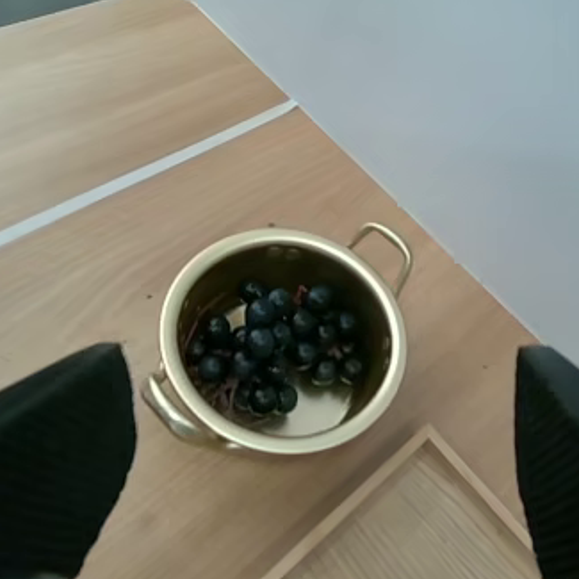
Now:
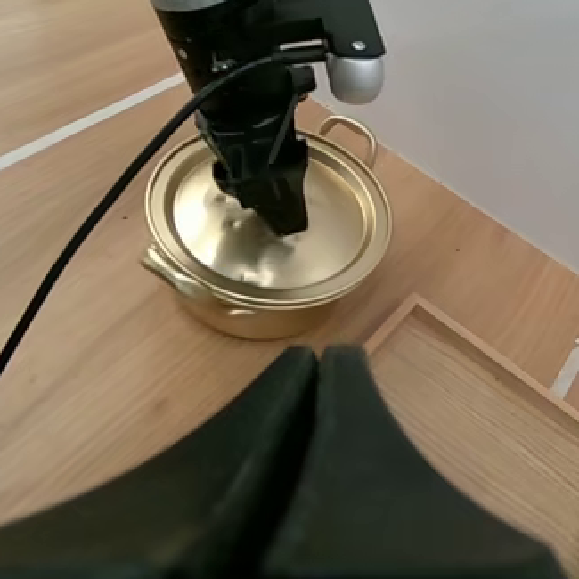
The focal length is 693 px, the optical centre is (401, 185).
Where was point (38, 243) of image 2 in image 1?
[58, 319]
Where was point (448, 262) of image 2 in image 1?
[471, 381]
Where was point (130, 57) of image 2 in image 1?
[184, 106]
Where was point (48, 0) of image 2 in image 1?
[114, 33]
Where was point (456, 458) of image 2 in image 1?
out of view
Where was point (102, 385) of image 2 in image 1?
hidden
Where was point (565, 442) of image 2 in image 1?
out of view
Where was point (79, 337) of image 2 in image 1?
hidden
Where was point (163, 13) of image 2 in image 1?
moved
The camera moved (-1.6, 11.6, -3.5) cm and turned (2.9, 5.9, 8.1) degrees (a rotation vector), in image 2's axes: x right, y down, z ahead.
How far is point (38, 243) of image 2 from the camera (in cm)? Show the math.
In image 1: (58, 319)
Lens distortion: small
With the camera's turn undone = (58, 319) rotated by (-2.9, -5.9, -8.1) degrees = (-14, 421)
Disparity in y = 421 - 243 = 178 px
Pixels from centre = 421 - 185 = 236 px
Depth = (focal length * move down - pixels from centre * move ahead) / disparity = (693 * 11.6 - 236 * (-3.5)) / 178 = (8038.8 - (-826)) / 178 = 8864.8 / 178 = 49.8 cm
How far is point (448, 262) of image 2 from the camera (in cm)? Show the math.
In image 1: (471, 381)
Lens distortion: small
With the camera's turn undone = (471, 381) rotated by (-2.9, -5.9, -8.1) degrees = (430, 411)
Disparity in y = 411 - 262 = 149 px
Pixels from centre = 411 - 185 = 226 px
Depth = (focal length * move down - pixels from centre * move ahead) / disparity = (693 * 11.6 - 226 * (-3.5)) / 149 = (8038.8 - (-791)) / 149 = 8829.8 / 149 = 59.3 cm
